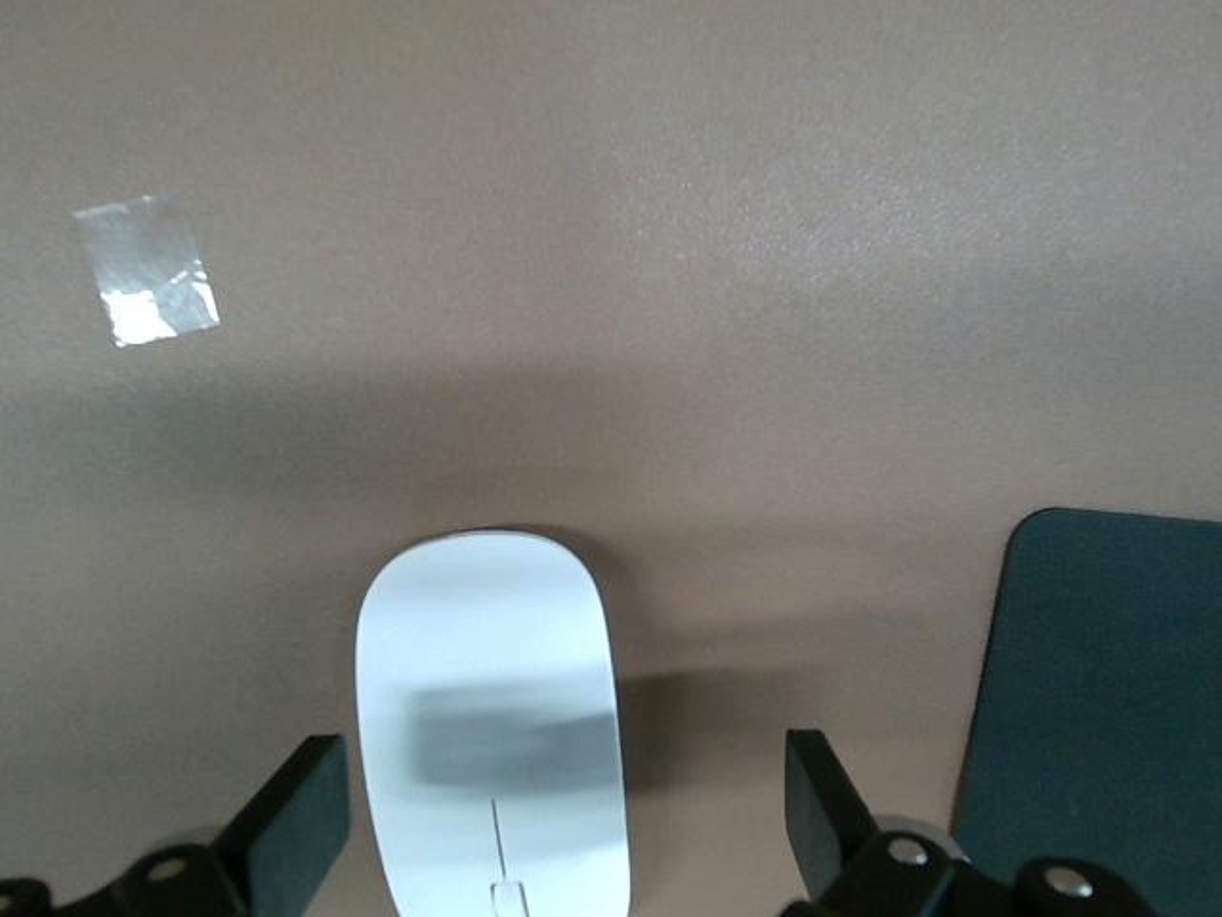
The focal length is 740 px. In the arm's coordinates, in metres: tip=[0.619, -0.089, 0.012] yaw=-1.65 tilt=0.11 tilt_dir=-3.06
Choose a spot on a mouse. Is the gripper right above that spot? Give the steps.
Mouse: at (499, 717)
Spot straight below the gripper: (571, 734)
Offset right in the image ≈ -0.016 m
Offset up in the image ≈ 0.005 m
Image right, in the arm's axes = (cos(yaw), sin(yaw)) = (cos(-1.65), sin(-1.65)) = (-0.079, -0.997)
Image up, in the arm's axes = (-sin(yaw), cos(yaw)) = (0.997, -0.079)
Move = offset right * image right + offset up * image up = -0.016 * (-0.079, -0.997) + 0.005 * (0.997, -0.079) = (0.006, 0.016) m
Target = tip + move = (0.619, -0.089) + (0.006, 0.016) = (0.625, -0.073) m
Distance to move = sqrt(0.006^2 + 0.016^2) = 0.017 m
Lined up (within 0.02 m)? 0.017 < 0.02, so yes
